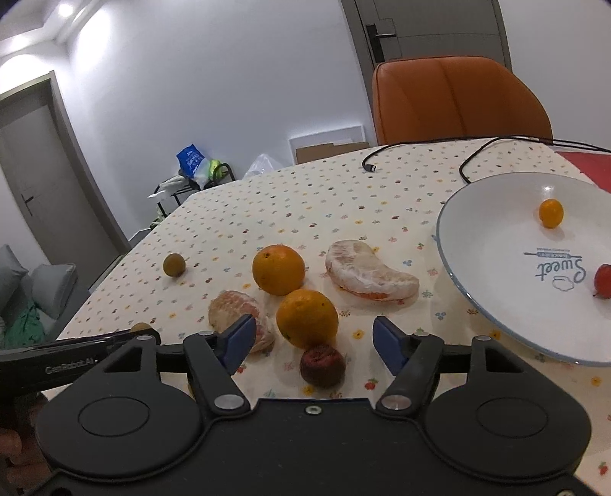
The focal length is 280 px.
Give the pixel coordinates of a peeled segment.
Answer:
(369, 276)

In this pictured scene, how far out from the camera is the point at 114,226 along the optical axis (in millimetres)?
2206

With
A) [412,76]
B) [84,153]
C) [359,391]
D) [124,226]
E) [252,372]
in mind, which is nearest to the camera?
[359,391]

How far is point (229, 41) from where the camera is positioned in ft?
4.314

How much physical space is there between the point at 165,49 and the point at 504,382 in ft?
7.195

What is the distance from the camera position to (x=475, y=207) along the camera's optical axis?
0.205 m

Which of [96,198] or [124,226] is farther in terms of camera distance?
[124,226]

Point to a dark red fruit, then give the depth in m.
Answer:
[323, 365], 0.146 m

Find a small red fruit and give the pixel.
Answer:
[603,281]

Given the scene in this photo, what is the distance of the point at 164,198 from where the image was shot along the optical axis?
6.111ft

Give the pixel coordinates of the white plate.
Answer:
[497,244]

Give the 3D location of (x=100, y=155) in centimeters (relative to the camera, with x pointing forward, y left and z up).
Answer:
(198.7, 197.0, 89.9)

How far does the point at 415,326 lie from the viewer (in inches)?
6.59

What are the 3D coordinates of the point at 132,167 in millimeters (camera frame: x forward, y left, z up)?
(2016, 1554, 729)

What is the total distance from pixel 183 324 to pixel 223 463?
22.0 cm

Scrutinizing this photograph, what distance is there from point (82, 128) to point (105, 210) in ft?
2.732

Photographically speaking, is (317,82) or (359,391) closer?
(359,391)

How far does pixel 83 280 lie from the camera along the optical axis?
1934 millimetres

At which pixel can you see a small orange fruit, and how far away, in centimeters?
(551, 213), 17.8 centimeters

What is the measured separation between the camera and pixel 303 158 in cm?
164.9

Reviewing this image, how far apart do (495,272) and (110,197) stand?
2911 millimetres

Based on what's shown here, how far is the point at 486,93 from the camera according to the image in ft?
1.626
